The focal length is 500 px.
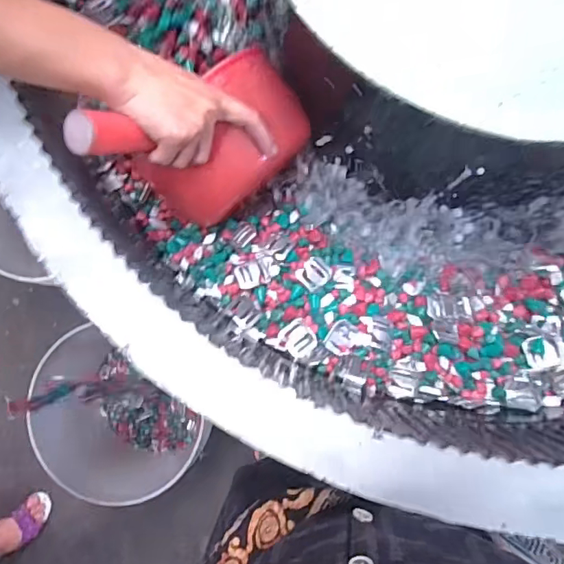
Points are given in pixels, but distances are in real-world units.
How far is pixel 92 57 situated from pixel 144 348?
21.2 cm

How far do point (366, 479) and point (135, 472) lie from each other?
90.4 cm

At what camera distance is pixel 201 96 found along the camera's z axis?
39.6 cm

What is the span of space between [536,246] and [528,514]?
296 mm

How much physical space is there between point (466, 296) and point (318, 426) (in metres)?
0.270

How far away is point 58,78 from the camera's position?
1.124 feet

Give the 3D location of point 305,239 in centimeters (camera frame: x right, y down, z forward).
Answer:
(2.4, -4.6, 54.2)

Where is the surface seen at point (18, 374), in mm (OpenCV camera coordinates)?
(-703, 244, 1284)

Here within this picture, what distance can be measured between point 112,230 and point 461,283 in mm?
365

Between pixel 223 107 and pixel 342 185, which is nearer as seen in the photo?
pixel 223 107

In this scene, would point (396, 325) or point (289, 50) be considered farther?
point (396, 325)

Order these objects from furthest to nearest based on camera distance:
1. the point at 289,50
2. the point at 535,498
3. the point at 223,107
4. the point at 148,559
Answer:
the point at 148,559 → the point at 289,50 → the point at 223,107 → the point at 535,498

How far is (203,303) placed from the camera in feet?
1.770

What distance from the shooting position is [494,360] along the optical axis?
52.9cm

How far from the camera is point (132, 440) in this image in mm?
1122

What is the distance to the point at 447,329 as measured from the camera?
53.2cm

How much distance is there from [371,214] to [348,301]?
10.3 cm

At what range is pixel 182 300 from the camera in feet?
1.760

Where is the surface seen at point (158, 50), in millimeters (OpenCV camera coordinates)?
(-133, -247, 525)

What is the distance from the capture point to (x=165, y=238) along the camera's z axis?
538 mm

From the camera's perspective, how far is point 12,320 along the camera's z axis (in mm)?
1281

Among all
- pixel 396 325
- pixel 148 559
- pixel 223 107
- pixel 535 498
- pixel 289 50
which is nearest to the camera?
pixel 535 498

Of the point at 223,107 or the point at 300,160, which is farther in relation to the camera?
the point at 300,160
